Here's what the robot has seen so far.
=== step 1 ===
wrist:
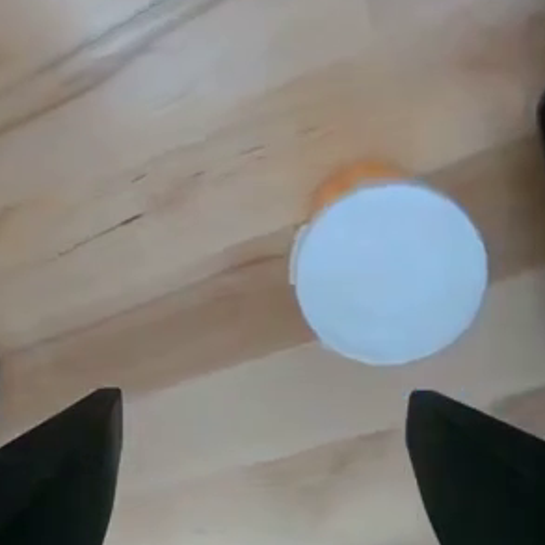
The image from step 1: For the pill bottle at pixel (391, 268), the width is 4.8 cm.
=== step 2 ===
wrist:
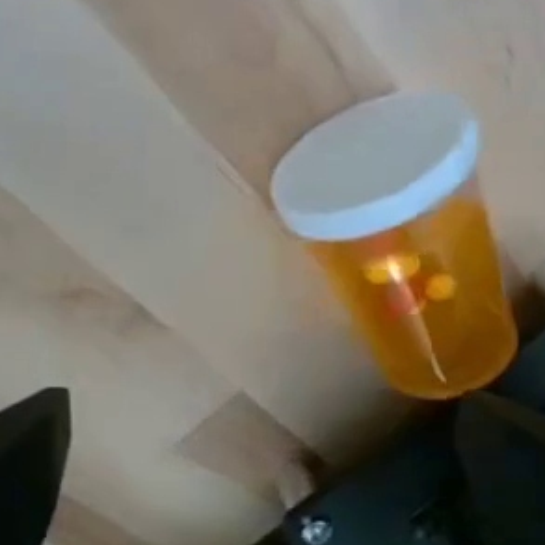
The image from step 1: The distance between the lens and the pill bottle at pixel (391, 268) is 14.6 cm.
